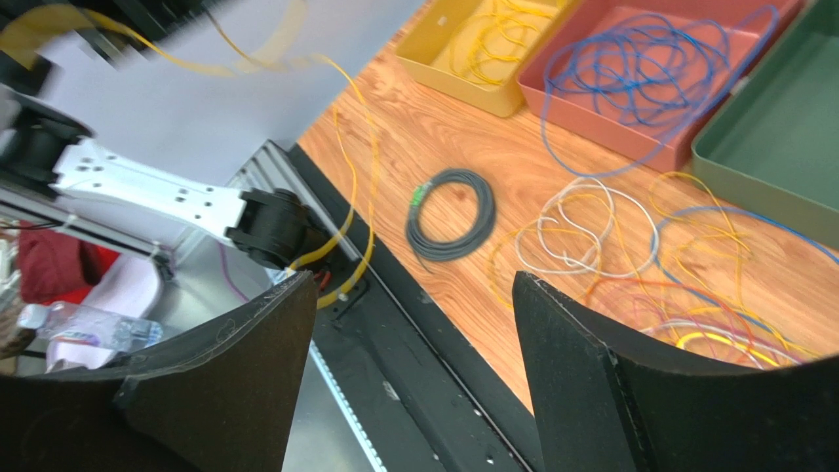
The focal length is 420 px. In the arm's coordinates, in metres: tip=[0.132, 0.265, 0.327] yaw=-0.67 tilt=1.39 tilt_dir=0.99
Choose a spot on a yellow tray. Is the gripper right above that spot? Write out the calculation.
Yellow tray: at (463, 83)
Where the gripper would land: (569, 391)
Offset right in the image ≈ -0.058 m
Offset up in the image ≈ 0.368 m
Image right, in the arm's axes = (cos(yaw), sin(yaw)) = (cos(-0.67), sin(-0.67)) = (0.784, -0.621)
Image up, in the arm's axes = (-sin(yaw), cos(yaw)) = (0.621, 0.784)
Move = offset right · image right + offset up · image up = -0.058 · (0.784, -0.621) + 0.368 · (0.621, 0.784) = (0.183, 0.325) m
Target = tip + move = (0.132, 0.265) + (0.183, 0.325) = (0.315, 0.590) m
Length of the move = √(0.183² + 0.325²) = 0.373 m
Lined up (within 0.02 m)? 0.373 ≥ 0.02, so no
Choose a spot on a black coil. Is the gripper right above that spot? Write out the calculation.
Black coil: at (486, 211)
Where the gripper would land: (569, 391)
Offset right in the image ≈ -0.058 m
Offset up in the image ≈ 0.204 m
Image right, in the arm's axes = (cos(yaw), sin(yaw)) = (cos(-0.67), sin(-0.67)) = (0.784, -0.621)
Image up, in the arm's axes = (-sin(yaw), cos(yaw)) = (0.621, 0.784)
Move = offset right · image right + offset up · image up = -0.058 · (0.784, -0.621) + 0.204 · (0.621, 0.784) = (0.081, 0.196) m
Target = tip + move = (0.132, 0.265) + (0.081, 0.196) = (0.213, 0.461) m
Length of the move = √(0.081² + 0.196²) = 0.212 m
Lined up (within 0.02 m)? 0.212 ≥ 0.02, so no
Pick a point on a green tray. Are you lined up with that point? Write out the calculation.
Green tray: at (777, 128)
Where the gripper would land: (569, 391)
Offset right in the image ≈ 0.227 m
Offset up in the image ≈ 0.219 m
Image right, in the arm's axes = (cos(yaw), sin(yaw)) = (cos(-0.67), sin(-0.67)) = (0.784, -0.621)
Image up, in the arm's axes = (-sin(yaw), cos(yaw)) = (0.621, 0.784)
Move = offset right · image right + offset up · image up = 0.227 · (0.784, -0.621) + 0.219 · (0.621, 0.784) = (0.314, 0.031) m
Target = tip + move = (0.132, 0.265) + (0.314, 0.031) = (0.446, 0.296) m
Length of the move = √(0.314² + 0.031²) = 0.316 m
Lined up (within 0.02 m)? 0.316 ≥ 0.02, so no
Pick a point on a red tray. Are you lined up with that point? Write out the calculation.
Red tray: at (610, 130)
Where the gripper would land: (569, 391)
Offset right in the image ≈ 0.089 m
Offset up in the image ≈ 0.239 m
Image right, in the arm's axes = (cos(yaw), sin(yaw)) = (cos(-0.67), sin(-0.67)) = (0.784, -0.621)
Image up, in the arm's axes = (-sin(yaw), cos(yaw)) = (0.621, 0.784)
Move = offset right · image right + offset up · image up = 0.089 · (0.784, -0.621) + 0.239 · (0.621, 0.784) = (0.218, 0.132) m
Target = tip + move = (0.132, 0.265) + (0.218, 0.132) = (0.350, 0.397) m
Length of the move = √(0.218² + 0.132²) = 0.255 m
Lined up (within 0.02 m)? 0.255 ≥ 0.02, so no
